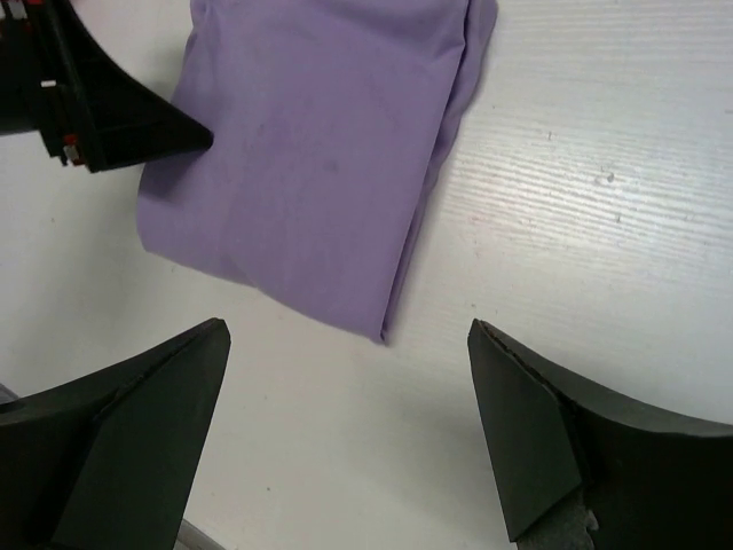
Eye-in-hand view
Seen from the camera, which is farther off, point (204,422) or point (391,337)?
Point (391,337)
Tell me how far into the scene point (359,71) sits, measured from the camera. Give it in centimeters. Round it.
29 centimetres
distance camera point (675,104)
Give it in centimeters. Round it.
22 centimetres
point (370,270) further from lens than point (72,350)
Answer yes or no.
No
Give the depth of point (393,332) relative to the camera. Give it in centimeters. Round it.
29 centimetres
Can you estimate how far point (370,270) is from point (72,350)? Give it in centimeters. Round it.
36 centimetres
What's the distance between point (391,337) and point (675,104)? Give it in centimeters. Round it.
20 centimetres
